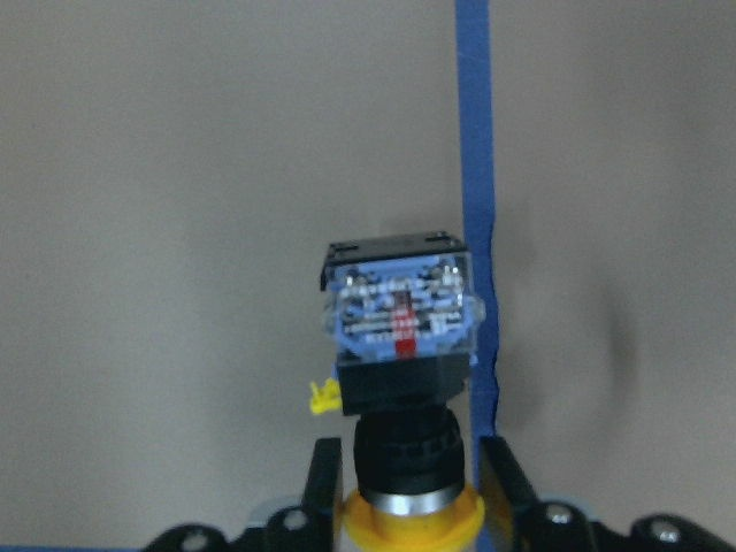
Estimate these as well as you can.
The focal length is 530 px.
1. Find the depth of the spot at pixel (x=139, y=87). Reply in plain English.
Relative to the camera, the spot at pixel (x=139, y=87) sits at a depth of 18.3cm.
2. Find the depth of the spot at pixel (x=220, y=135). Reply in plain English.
Relative to the camera, the spot at pixel (x=220, y=135) sits at a depth of 18.0cm.
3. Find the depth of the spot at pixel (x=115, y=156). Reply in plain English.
Relative to the camera, the spot at pixel (x=115, y=156) sits at a depth of 18.6cm.
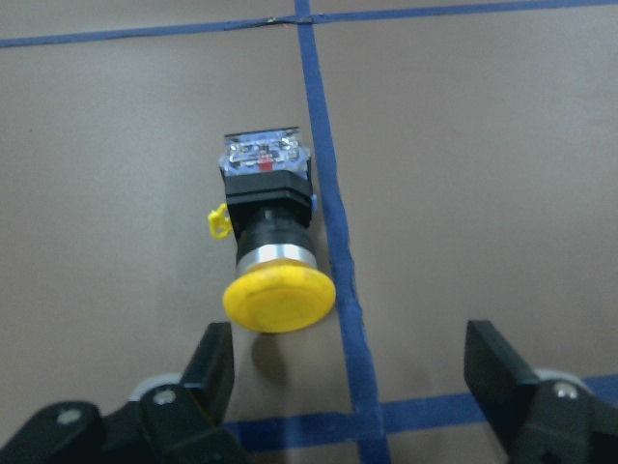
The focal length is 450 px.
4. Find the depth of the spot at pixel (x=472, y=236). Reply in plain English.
Relative to the camera, the spot at pixel (x=472, y=236) sits at a depth of 19.5cm.
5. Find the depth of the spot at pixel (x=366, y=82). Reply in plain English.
Relative to the camera, the spot at pixel (x=366, y=82) sits at a depth of 25.3cm.
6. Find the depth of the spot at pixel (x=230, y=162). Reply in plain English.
Relative to the camera, the spot at pixel (x=230, y=162) sits at a depth of 18.1cm.
